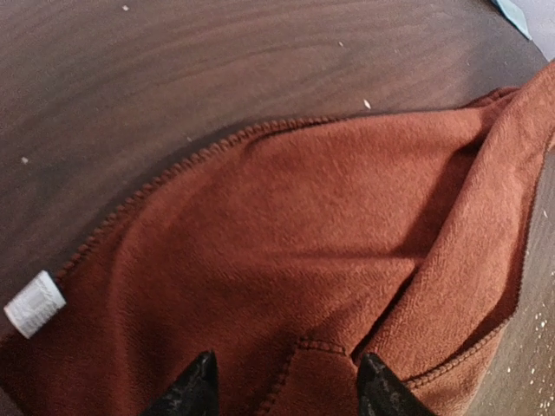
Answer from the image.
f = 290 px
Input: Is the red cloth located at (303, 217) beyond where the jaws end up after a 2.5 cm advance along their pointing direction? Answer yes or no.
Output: yes
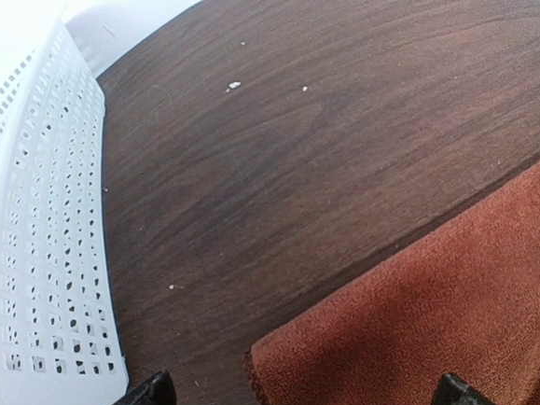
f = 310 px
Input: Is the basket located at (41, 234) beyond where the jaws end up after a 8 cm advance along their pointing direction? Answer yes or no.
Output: no
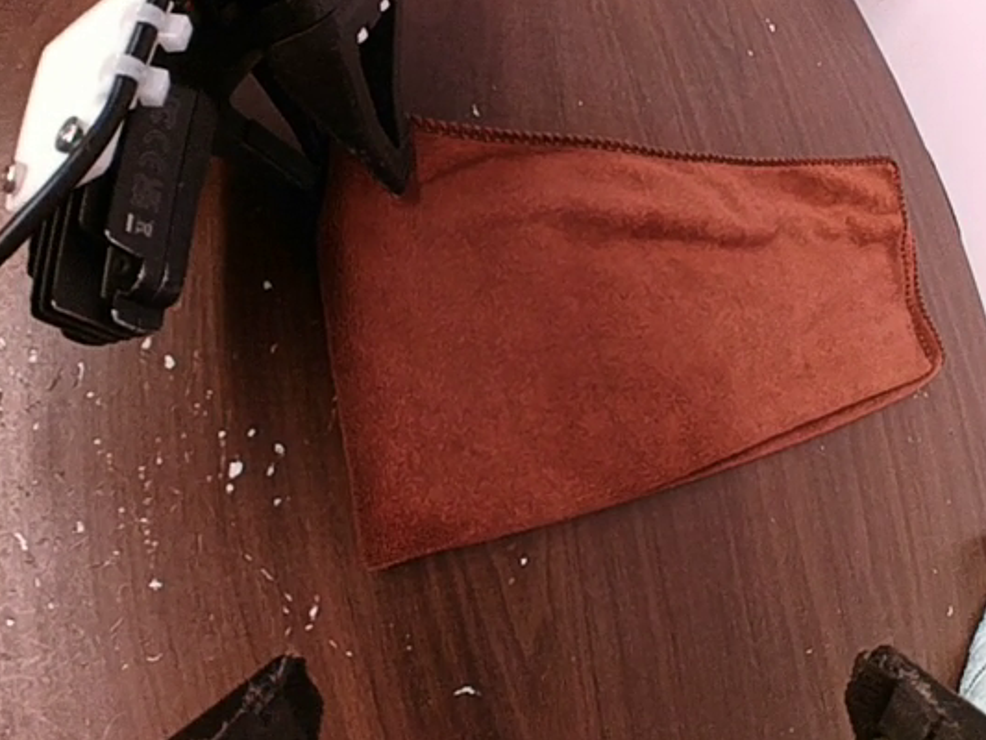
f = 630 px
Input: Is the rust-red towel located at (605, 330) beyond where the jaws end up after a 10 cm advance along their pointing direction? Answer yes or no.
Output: yes
